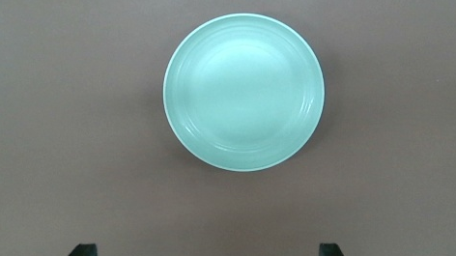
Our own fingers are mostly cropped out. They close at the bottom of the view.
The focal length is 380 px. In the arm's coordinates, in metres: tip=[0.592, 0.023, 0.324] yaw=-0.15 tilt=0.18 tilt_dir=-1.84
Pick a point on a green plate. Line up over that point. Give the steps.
Green plate: at (243, 84)
Where the gripper would land: (230, 90)
Gap right in the image ~ 0.018 m
Gap up in the image ~ 0.008 m
Image right, in the arm's axes = (cos(yaw), sin(yaw)) = (cos(-0.15), sin(-0.15)) = (0.989, -0.149)
Image up, in the arm's axes = (-sin(yaw), cos(yaw)) = (0.149, 0.989)
Move = gap right * image right + gap up * image up = 0.018 * (0.989, -0.149) + 0.008 * (0.149, 0.989) = (0.019, 0.005) m
New position = tip + move = (0.592, 0.023) + (0.019, 0.005) = (0.611, 0.028) m
Distance to move = sqrt(0.019**2 + 0.005**2) = 0.01965 m
Lined up before the move (within 0.02 m)? 0.01965 < 0.02, so yes
